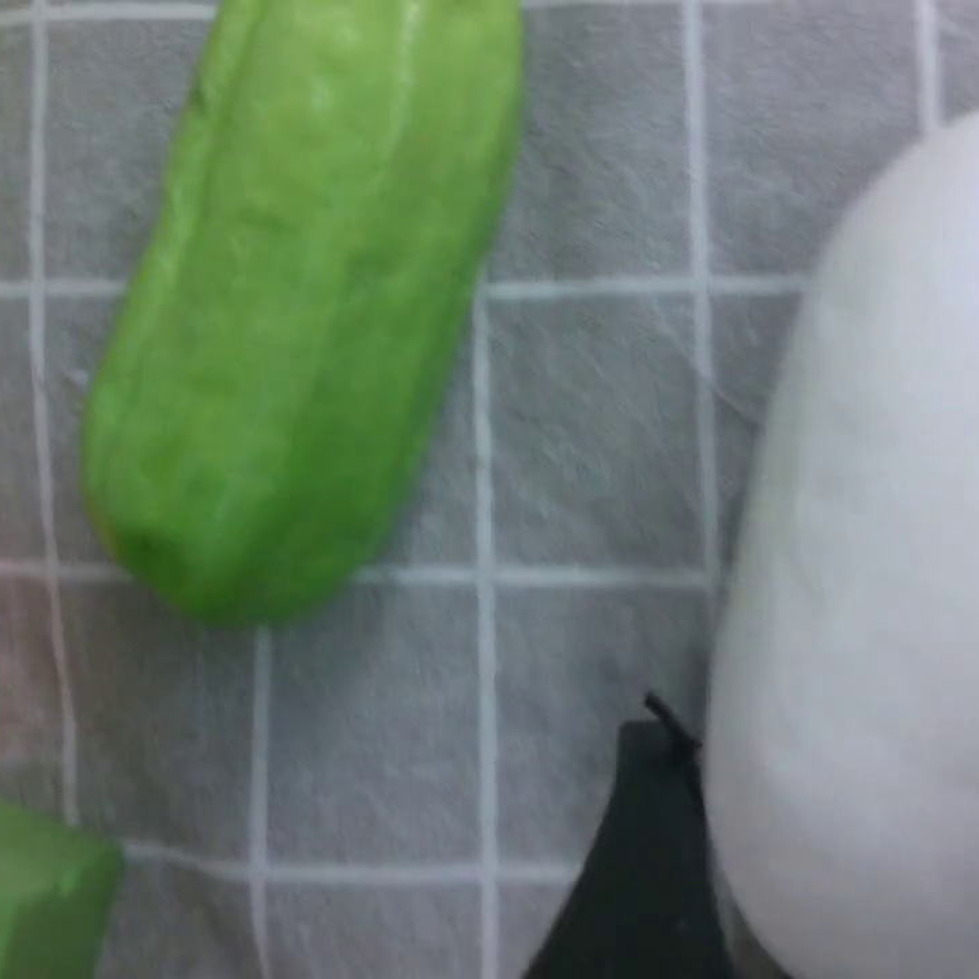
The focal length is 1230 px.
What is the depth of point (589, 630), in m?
0.215
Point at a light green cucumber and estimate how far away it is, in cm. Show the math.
Position in the image: (265, 392)
Edges: (150, 239), (460, 343)
Span in pixels = √((460 - 150)² + (343 - 239)²) = 327 px
Real span ≈ 4.9 cm
Distance = focal length · real span / span in pixels = 1230 · 4.9 / 327 = 18.4 cm
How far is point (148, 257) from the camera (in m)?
0.185
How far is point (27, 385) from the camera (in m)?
0.231
